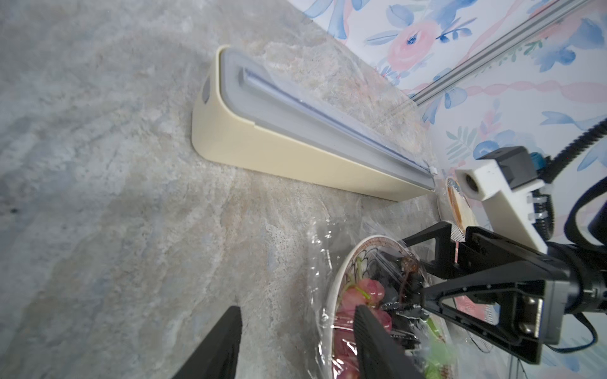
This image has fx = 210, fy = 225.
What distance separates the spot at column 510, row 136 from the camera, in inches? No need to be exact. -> 23
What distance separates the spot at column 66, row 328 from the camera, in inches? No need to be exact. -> 4
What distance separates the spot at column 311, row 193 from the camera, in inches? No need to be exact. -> 9
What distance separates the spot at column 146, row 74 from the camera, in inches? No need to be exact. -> 6
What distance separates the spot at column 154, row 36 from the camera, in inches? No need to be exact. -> 7
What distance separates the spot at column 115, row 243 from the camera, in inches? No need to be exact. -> 5
